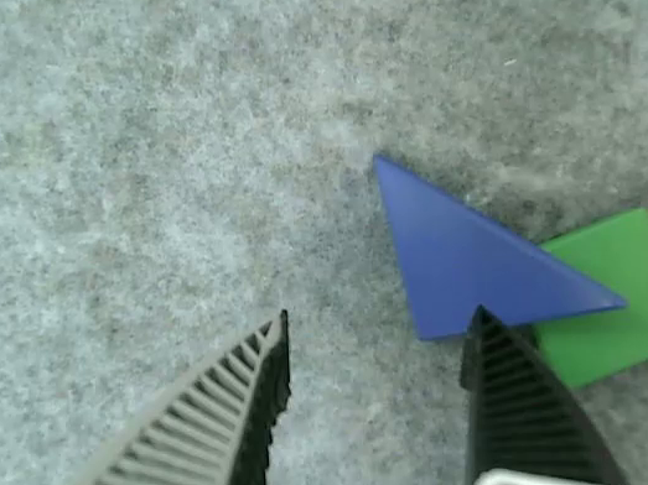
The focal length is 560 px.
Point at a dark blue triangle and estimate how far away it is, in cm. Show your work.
Position in the image: (461, 262)
Edges: (437, 337), (502, 226)
Span in pixels = √((502 - 437)² + (337 - 226)²) = 129 px
Real span ≈ 3.1 cm
Depth = focal length × real span / span in pixels = 560 × 3.1 / 129 = 13.5 cm
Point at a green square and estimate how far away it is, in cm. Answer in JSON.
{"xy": [618, 251], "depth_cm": 13.6}
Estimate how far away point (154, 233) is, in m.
0.151
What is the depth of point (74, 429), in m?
0.152
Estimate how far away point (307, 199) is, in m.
0.149
